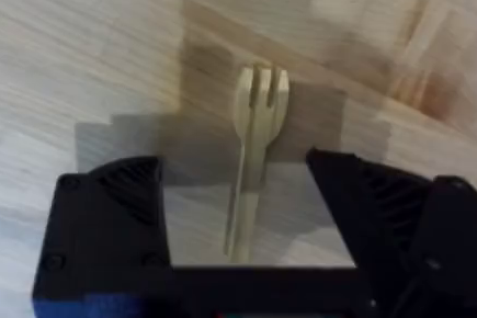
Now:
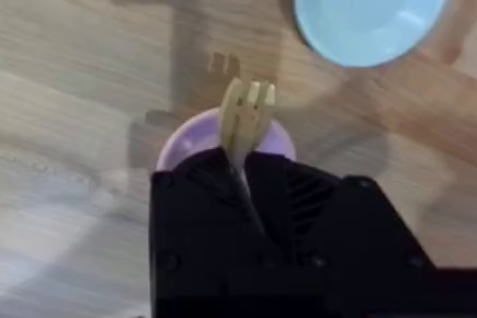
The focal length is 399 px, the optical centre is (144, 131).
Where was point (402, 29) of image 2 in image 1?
out of view
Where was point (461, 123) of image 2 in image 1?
out of view
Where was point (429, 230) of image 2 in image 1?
out of view
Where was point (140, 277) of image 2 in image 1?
out of view
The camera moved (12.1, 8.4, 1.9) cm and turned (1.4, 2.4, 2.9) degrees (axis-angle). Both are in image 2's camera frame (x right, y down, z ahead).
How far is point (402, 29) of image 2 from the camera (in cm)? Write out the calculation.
Match in image 1: out of view, so can't triangulate
Estimated depth ≈ 20.8 cm
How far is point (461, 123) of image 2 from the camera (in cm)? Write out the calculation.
Match in image 1: out of view, so can't triangulate
Estimated depth ≈ 24.1 cm
